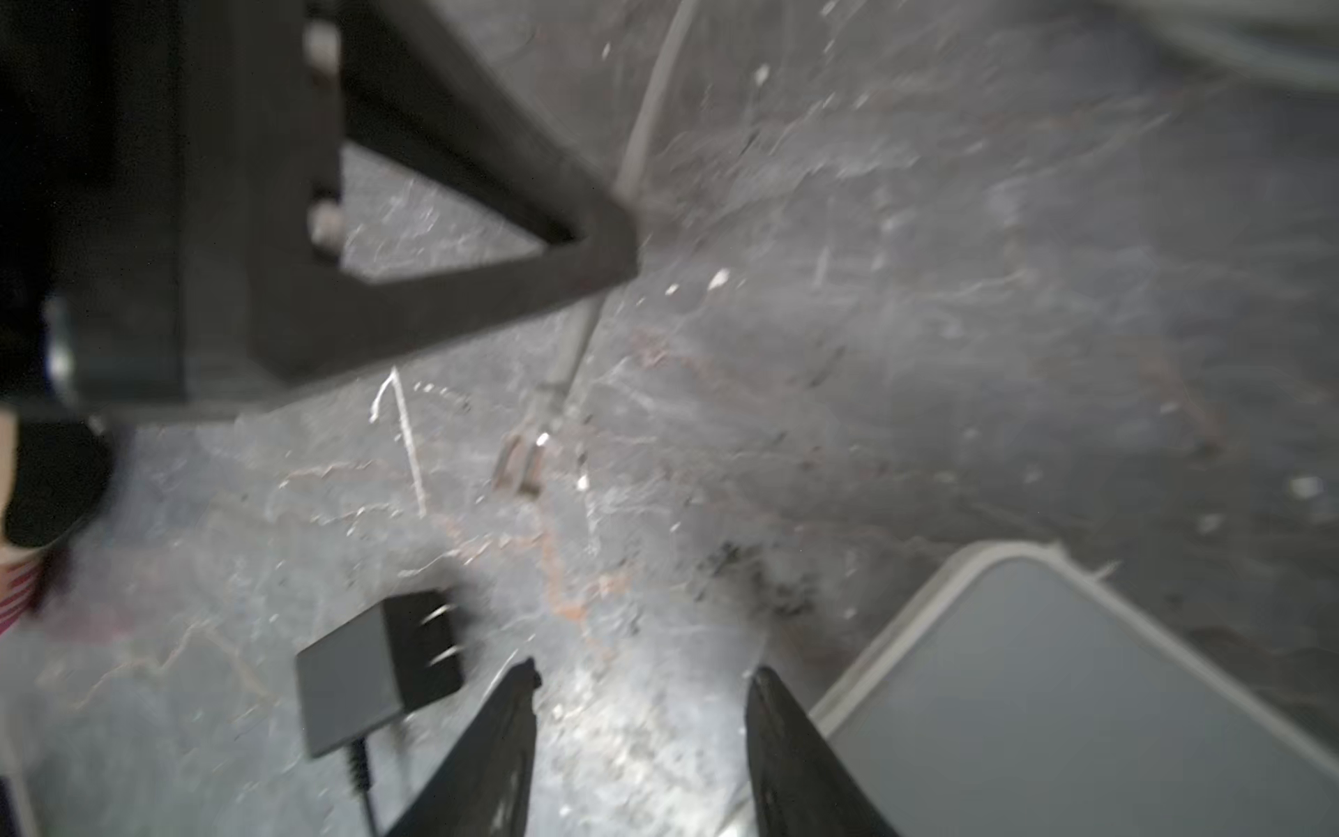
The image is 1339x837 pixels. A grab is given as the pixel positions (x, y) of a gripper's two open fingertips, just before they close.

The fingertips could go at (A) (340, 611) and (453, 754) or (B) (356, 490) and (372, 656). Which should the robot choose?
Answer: A

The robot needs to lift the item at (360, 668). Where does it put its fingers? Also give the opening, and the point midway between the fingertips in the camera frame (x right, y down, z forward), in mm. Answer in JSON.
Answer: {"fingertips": [[384, 587], [413, 756]], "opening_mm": 57, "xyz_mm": [-90, 85, 173]}

